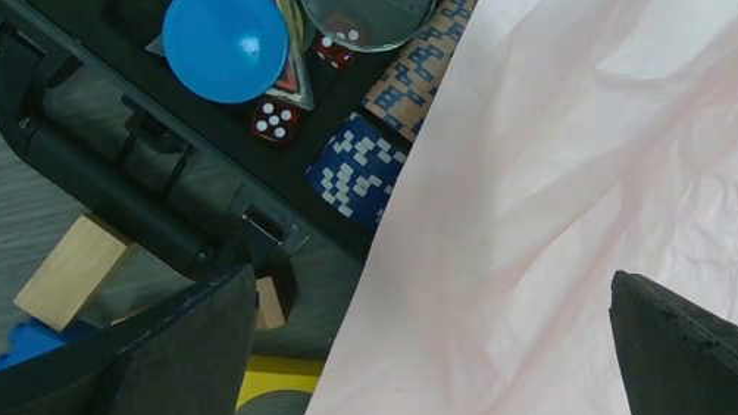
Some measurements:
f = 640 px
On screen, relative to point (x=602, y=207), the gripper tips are lower.
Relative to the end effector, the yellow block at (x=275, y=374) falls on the left.
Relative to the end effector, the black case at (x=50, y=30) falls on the left.
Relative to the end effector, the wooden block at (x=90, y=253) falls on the left.
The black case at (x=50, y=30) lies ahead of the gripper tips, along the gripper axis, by 13.1 cm.
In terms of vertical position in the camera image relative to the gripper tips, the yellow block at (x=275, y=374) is further down.
